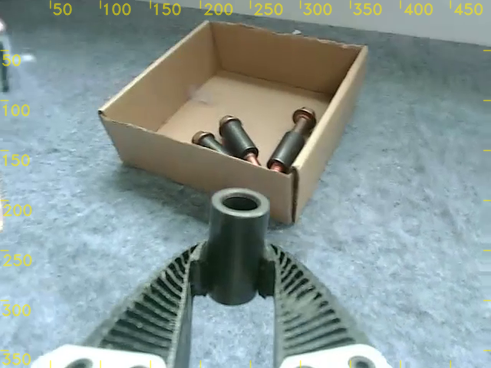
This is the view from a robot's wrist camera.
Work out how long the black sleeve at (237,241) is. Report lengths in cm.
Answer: 3.7
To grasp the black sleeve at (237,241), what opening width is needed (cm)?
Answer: 1.8
